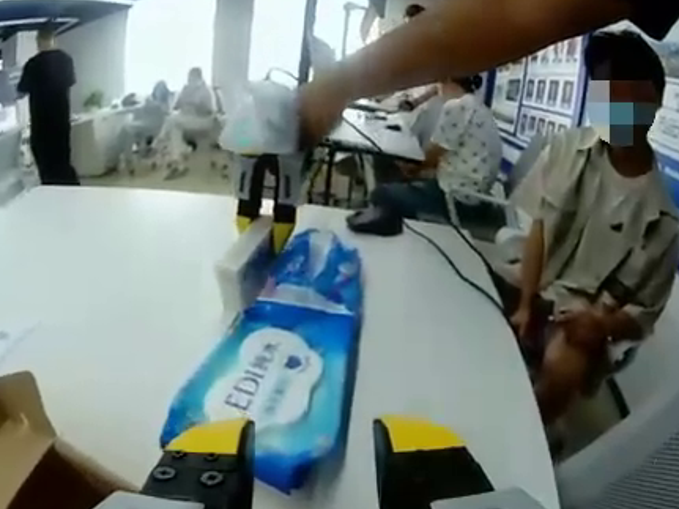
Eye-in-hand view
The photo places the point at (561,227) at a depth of 75 centimetres.
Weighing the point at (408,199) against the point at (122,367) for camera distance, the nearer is the point at (122,367).
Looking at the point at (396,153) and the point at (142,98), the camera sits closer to the point at (396,153).
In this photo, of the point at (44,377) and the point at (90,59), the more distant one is the point at (90,59).
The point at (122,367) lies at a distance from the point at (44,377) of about 9 centimetres.
